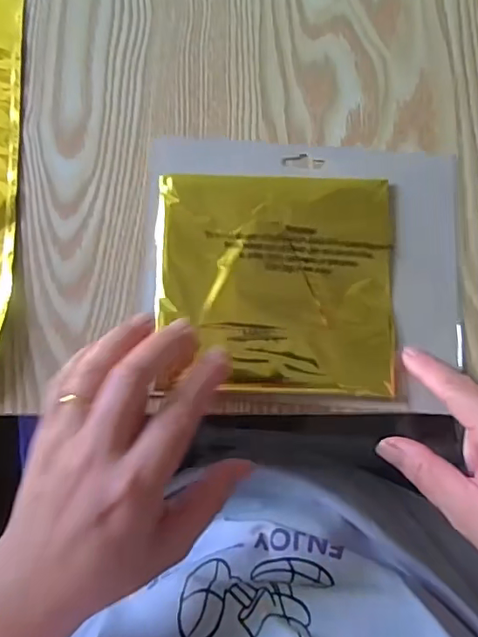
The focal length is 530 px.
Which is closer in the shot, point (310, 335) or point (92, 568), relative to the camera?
point (92, 568)

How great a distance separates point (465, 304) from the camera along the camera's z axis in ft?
1.078

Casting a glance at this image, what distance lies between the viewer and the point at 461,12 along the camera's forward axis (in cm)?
35.9

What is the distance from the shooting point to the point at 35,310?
32.3cm

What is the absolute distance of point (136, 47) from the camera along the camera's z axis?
35.2 centimetres

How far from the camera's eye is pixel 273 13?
0.356 metres

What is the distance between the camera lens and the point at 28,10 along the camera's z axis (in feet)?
1.159

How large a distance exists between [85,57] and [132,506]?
0.952 ft

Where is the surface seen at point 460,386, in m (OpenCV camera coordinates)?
(0.114, 0.034, 0.277)

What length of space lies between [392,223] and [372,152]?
0.050 metres

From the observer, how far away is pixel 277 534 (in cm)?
35.1

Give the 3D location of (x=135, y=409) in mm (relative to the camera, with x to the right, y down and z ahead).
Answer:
(-48, 42, 250)

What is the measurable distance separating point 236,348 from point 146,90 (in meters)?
0.184

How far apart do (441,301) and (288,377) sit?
107mm

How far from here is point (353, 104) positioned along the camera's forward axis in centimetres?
34.7

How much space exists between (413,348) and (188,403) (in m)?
0.142

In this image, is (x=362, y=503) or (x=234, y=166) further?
(x=362, y=503)

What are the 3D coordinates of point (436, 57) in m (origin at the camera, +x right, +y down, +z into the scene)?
(0.134, -0.178, 0.353)

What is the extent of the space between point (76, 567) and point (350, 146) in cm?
28.4

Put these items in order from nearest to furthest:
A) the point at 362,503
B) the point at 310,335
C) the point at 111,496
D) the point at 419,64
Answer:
the point at 111,496
the point at 310,335
the point at 419,64
the point at 362,503

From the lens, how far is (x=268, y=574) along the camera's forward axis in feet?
1.093

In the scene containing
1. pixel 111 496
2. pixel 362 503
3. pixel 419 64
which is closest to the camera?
pixel 111 496

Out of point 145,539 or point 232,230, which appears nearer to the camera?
point 145,539
